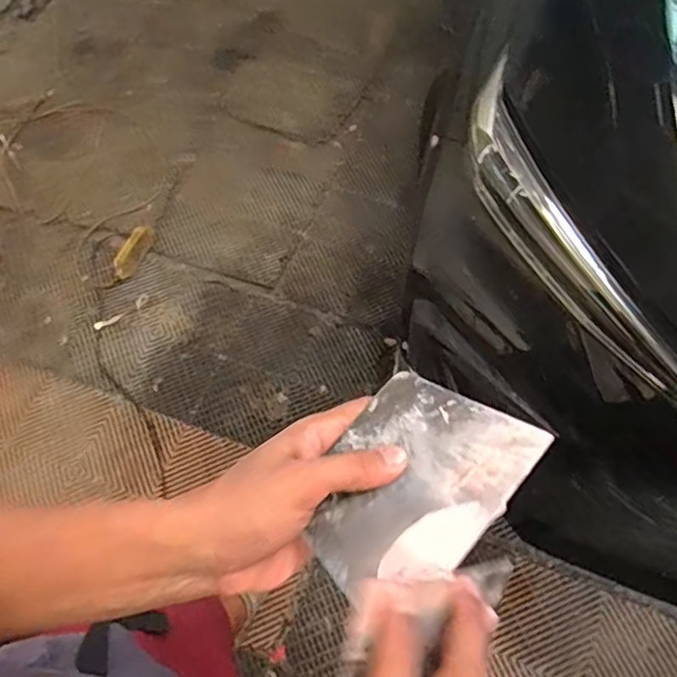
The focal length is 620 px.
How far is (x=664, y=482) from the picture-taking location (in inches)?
33.14

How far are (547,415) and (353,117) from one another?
4.538 feet

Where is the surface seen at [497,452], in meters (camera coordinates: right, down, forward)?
(0.092, 0.066, 0.362)

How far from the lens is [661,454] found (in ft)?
2.767

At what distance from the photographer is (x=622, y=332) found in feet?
2.826

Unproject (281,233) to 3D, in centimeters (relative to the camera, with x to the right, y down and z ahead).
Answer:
(-16.3, -30.3, 180.3)

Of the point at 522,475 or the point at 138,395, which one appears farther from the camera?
the point at 138,395

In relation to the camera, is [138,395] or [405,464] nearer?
[405,464]

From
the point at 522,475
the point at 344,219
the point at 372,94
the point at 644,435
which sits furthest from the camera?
the point at 372,94

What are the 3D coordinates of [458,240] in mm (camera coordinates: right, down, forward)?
(164, -134, 852)

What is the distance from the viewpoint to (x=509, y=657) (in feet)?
4.299

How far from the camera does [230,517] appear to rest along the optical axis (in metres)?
0.331

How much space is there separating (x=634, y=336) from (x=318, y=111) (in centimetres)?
145.2

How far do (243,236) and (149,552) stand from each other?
154.1cm

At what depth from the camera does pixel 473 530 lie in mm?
335

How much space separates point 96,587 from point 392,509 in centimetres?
16.6

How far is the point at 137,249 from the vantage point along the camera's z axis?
1.760 metres

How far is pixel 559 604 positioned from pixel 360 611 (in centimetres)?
125.1

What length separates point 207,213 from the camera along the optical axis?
1.846 metres

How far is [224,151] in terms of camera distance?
1.941 meters

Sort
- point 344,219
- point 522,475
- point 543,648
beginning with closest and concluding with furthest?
point 522,475 < point 543,648 < point 344,219

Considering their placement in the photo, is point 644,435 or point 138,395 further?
point 138,395

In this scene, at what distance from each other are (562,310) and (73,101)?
5.986ft
